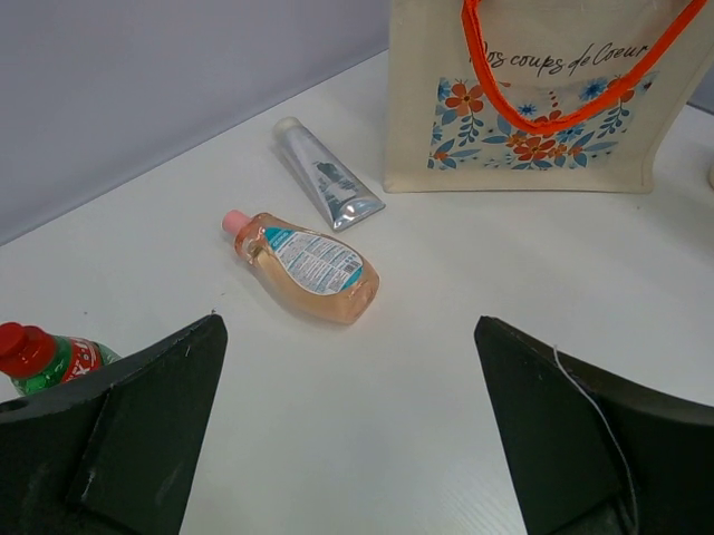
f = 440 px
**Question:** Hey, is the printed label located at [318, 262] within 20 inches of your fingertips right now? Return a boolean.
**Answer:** True

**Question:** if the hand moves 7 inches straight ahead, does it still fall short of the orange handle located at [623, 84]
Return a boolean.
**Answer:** True

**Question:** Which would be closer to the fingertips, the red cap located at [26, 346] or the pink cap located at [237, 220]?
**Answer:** The red cap.

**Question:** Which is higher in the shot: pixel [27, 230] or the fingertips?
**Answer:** Pixel [27, 230].

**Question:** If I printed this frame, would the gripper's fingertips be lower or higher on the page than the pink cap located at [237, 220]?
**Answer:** Lower.

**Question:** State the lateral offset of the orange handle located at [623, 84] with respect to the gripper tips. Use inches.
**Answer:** Right by 10.4 inches.

